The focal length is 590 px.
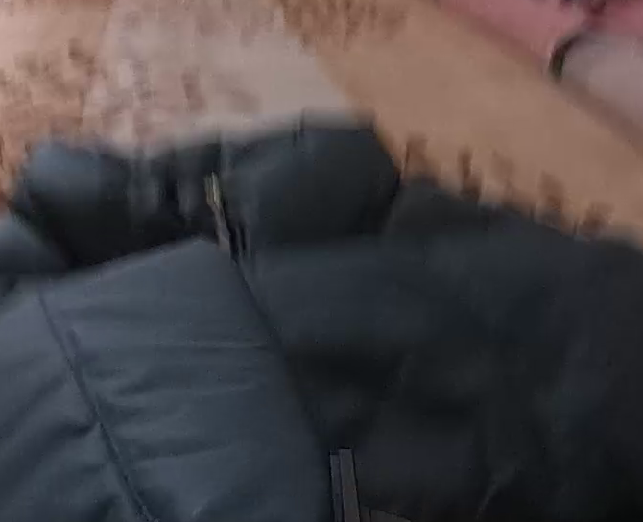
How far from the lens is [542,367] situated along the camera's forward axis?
9.98 inches

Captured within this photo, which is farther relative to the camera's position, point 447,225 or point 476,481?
point 447,225

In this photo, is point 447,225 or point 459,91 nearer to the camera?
point 447,225

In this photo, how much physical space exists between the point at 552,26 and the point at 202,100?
519 mm

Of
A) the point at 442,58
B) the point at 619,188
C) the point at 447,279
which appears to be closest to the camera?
the point at 447,279

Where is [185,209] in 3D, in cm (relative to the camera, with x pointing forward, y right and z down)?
(32.2, -7.6, -3.0)

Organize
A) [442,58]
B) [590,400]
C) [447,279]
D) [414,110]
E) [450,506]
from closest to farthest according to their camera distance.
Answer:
1. [450,506]
2. [590,400]
3. [447,279]
4. [414,110]
5. [442,58]

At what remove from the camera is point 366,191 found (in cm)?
36.8

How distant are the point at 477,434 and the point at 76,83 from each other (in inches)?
20.87

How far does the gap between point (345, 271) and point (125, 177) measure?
0.144m

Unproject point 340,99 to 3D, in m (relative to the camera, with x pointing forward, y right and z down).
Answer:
(0.563, 0.018, -0.160)

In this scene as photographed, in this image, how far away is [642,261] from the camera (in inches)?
13.21

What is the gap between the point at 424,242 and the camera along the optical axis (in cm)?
33.2

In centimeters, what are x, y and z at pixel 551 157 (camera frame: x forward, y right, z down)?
(53.0, 22.0, -10.3)

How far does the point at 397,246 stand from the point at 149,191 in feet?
0.470

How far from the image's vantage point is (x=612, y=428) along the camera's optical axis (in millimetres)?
228

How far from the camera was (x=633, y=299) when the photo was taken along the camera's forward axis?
298 millimetres

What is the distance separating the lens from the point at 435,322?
10.59 inches

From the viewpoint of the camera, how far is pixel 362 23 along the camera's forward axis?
0.805m

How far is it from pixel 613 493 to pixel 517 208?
0.221 m

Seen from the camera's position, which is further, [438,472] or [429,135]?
[429,135]

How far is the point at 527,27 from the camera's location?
783 millimetres

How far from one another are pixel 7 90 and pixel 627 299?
0.597 meters
